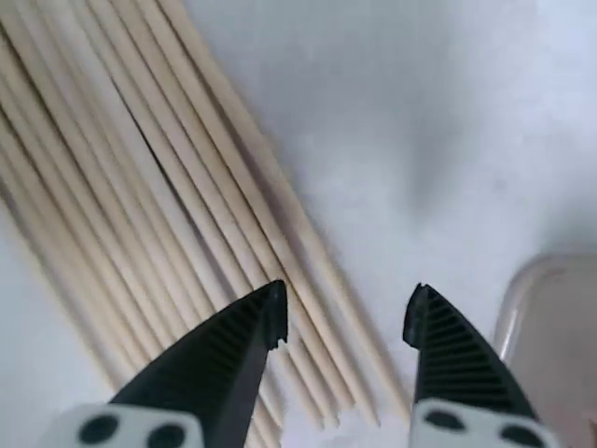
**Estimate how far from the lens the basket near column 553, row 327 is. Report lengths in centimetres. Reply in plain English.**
The depth is 15.5 centimeters.

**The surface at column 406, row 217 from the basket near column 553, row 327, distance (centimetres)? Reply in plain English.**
7.1 centimeters

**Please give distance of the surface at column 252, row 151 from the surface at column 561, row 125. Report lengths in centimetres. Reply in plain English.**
approx 9.8 centimeters

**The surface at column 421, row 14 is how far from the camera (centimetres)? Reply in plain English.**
It's about 12.2 centimeters away.

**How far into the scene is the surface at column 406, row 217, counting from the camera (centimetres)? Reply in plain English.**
It's 14.1 centimeters away.

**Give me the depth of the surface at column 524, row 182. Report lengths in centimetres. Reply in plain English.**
The depth is 13.9 centimeters.

